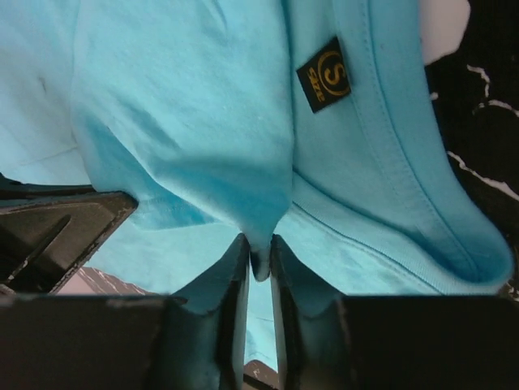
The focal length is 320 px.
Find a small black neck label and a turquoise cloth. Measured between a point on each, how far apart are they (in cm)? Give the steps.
Small black neck label: pixel (323, 76), depth ≈ 9.8 cm
Turquoise cloth: pixel (177, 99), depth ≈ 14.8 cm
Offset across the image ≈ 5.9 cm
Depth offset = 14.8 - 9.8 = 5.0 cm
Total distance = sqrt(offset across the image^2 + depth offset^2) = sqrt(5.9^2 + 5.0^2) = 7.7 cm
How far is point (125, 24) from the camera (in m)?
0.13
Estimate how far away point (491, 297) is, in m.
0.04
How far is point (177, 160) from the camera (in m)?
0.17
